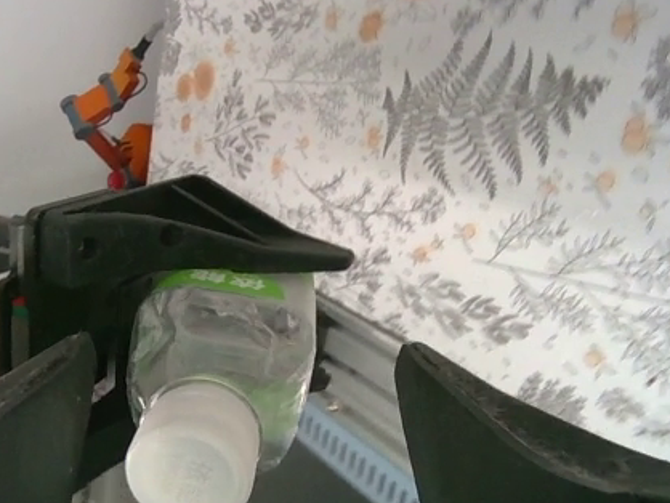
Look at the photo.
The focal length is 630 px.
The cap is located 3 centimetres from the end effector's fingertips.
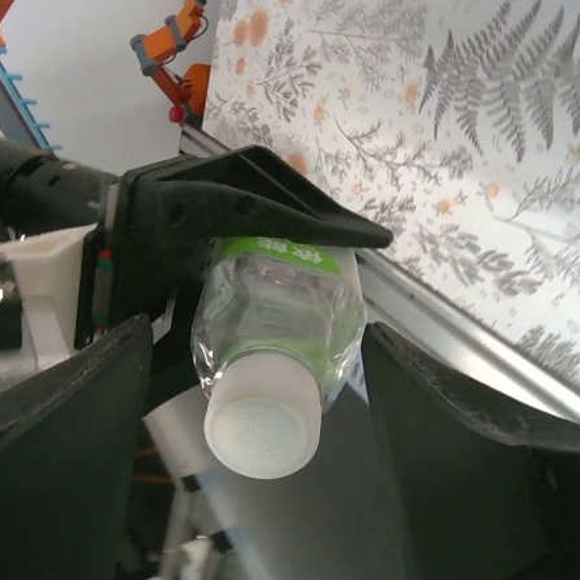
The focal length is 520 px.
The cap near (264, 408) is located 2 centimetres from the end effector's fingertips.
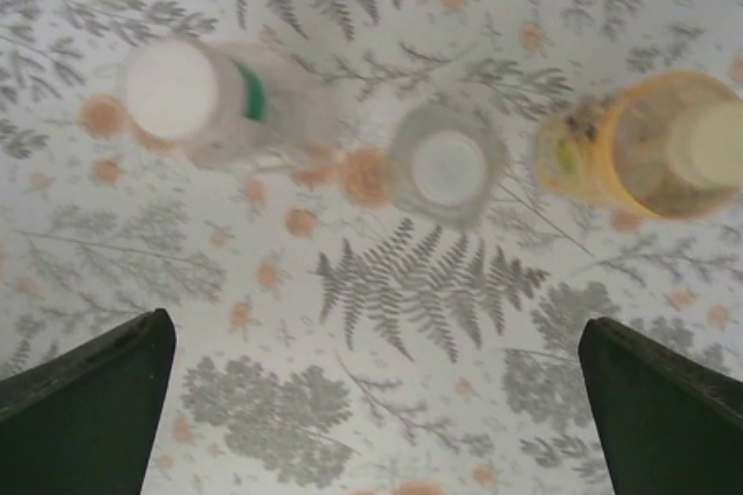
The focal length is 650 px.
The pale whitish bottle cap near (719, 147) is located 15 centimetres from the end effector's fingertips.
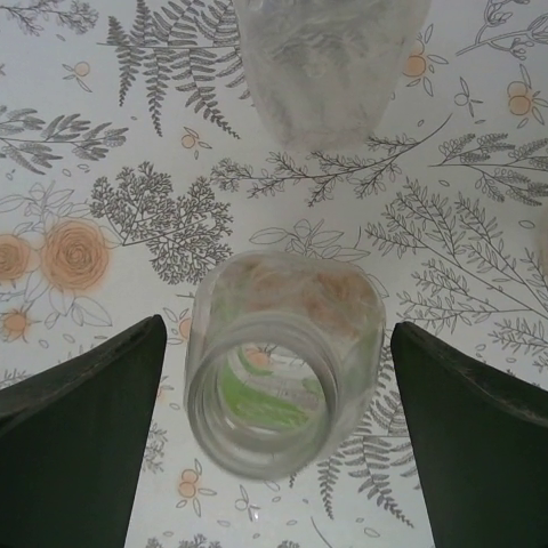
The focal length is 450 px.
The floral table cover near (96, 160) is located 17 centimetres from the end effector's fingertips.
